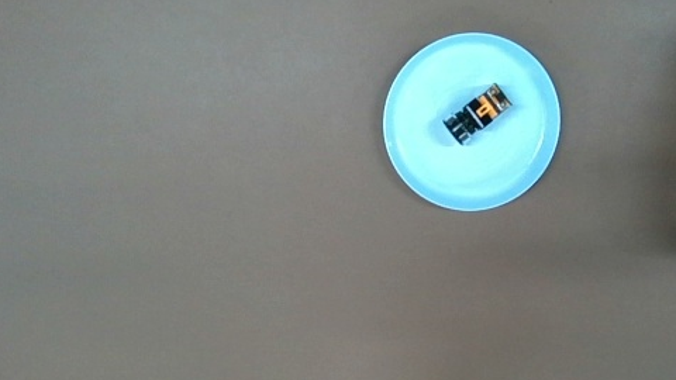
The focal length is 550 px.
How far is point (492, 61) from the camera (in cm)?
57.4
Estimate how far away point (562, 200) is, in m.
0.608
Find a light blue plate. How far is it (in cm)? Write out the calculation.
Location: (489, 171)
Edges: (471, 33), (471, 210)
Size in pixels = 210 - 33 = 177 px
True size ~ 18.7 cm
Distance = focal length * true size / size in pixels = 550 * 18.7 / 177 = 58.1 cm
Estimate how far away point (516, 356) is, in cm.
65.3
